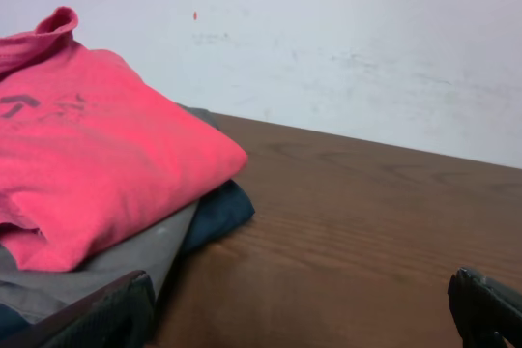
Looking down the gripper's axis, the fingertips are behind the grey garment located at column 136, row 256 by 95 mm.
Relative to the end effector, the grey garment falls on the left.
From the end effector fingertips to the T-shirt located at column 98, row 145 it is 211 mm.
